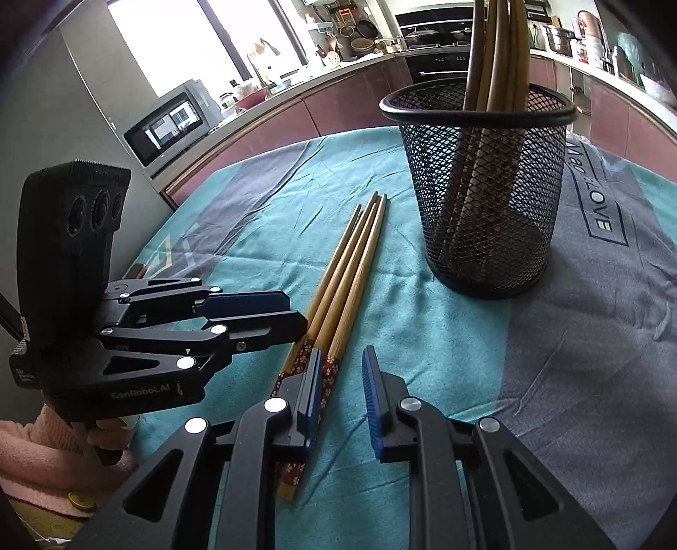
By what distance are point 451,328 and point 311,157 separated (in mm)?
284

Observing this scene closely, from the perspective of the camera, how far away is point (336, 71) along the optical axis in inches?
38.30

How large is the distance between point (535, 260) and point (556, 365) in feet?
0.165

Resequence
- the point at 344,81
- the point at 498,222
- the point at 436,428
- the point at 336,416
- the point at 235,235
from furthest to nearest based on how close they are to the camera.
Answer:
the point at 344,81, the point at 235,235, the point at 336,416, the point at 498,222, the point at 436,428

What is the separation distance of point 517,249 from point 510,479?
90mm

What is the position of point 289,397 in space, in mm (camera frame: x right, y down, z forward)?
(-18, 37, 85)

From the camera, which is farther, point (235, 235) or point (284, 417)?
point (235, 235)

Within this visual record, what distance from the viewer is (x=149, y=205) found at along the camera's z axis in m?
0.472

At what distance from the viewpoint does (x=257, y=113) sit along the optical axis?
0.711m

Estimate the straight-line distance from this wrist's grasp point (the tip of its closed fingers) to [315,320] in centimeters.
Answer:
3.0

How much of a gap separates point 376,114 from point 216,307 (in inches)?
67.65

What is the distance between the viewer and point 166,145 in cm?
63.1

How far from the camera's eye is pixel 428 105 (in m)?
0.103

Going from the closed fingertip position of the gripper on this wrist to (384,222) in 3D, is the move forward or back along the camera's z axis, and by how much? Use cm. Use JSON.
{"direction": "forward", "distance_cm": 5.1}

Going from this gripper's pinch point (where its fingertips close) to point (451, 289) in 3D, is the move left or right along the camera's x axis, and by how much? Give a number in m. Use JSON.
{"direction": "right", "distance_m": 0.057}

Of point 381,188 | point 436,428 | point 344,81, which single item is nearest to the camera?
point 436,428

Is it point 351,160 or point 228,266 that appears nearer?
point 228,266

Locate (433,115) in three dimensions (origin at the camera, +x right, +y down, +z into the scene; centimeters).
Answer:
(2.8, -5.4, 6.1)

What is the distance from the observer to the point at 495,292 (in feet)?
0.371

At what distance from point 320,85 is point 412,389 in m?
1.291

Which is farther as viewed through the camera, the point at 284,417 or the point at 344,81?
the point at 344,81

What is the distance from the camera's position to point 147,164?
1.987 ft

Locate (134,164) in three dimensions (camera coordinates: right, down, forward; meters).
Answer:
(-0.475, -0.296, 0.399)

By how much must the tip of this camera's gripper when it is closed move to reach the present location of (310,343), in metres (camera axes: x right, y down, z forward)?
(-0.017, -0.010, 0.005)

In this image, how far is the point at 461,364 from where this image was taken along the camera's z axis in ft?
0.341

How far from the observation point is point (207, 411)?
0.443ft

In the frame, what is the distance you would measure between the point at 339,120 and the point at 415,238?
4.064 feet
